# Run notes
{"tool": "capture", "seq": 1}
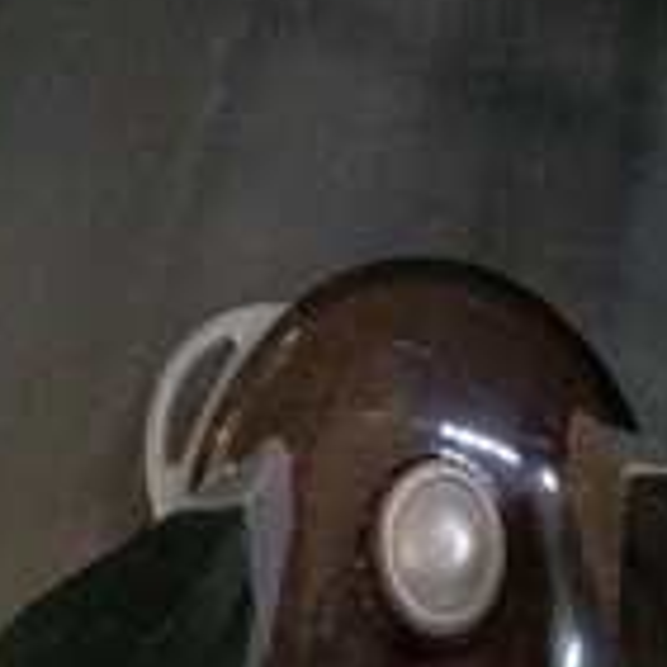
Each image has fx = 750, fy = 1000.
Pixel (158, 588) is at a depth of 9.3 centimeters.
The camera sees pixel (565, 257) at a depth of 26.2 centimeters.
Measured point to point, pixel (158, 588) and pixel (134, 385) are 15.8 centimeters apart.
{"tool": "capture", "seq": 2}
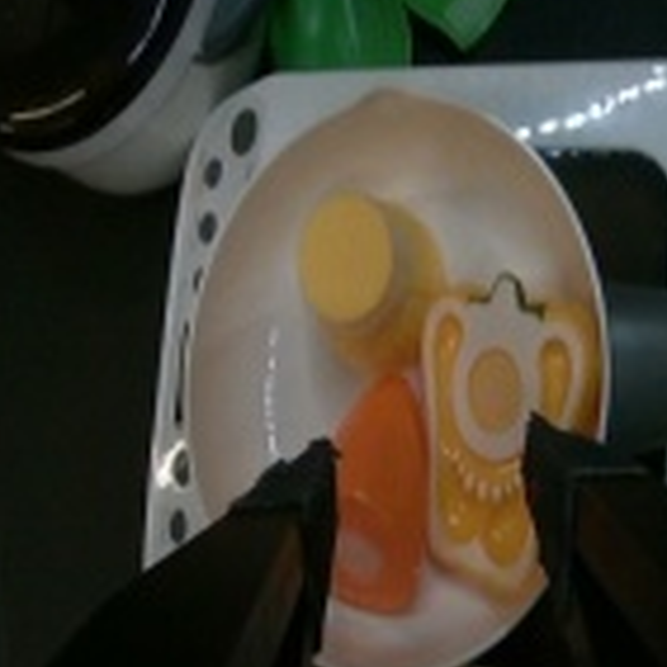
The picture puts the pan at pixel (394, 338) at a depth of 19.7 centimeters.
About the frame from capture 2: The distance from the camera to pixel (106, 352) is 29.6 centimeters.
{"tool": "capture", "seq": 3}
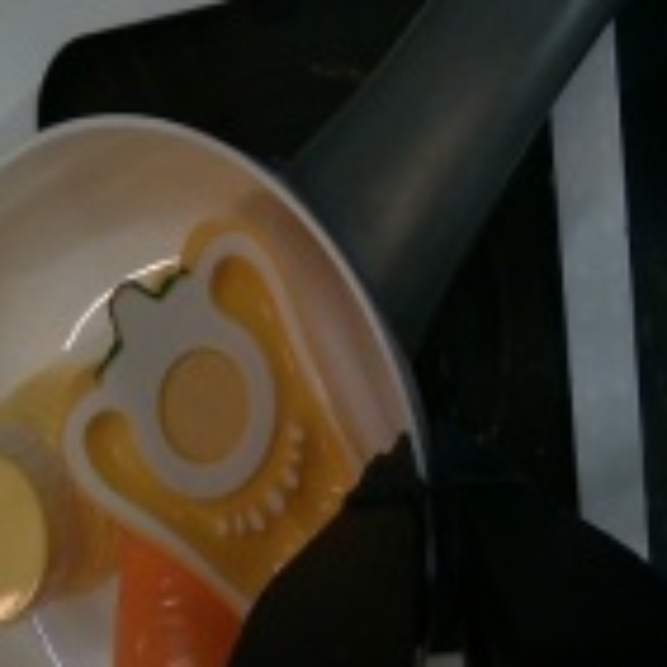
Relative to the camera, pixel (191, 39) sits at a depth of 17.3 centimeters.
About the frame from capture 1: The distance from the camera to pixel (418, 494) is 14.5 centimeters.
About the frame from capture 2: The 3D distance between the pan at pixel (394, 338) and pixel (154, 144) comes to 11.4 centimeters.
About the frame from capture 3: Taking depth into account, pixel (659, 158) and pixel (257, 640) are 13.7 centimeters apart.
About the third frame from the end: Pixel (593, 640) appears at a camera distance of 15.0 centimeters.
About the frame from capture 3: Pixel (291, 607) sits 8.4 centimeters from the camera.
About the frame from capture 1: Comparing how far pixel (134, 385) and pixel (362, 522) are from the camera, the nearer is pixel (362, 522).
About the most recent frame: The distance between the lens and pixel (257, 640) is 7.9 centimeters.
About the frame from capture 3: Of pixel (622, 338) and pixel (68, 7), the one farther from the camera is pixel (68, 7).
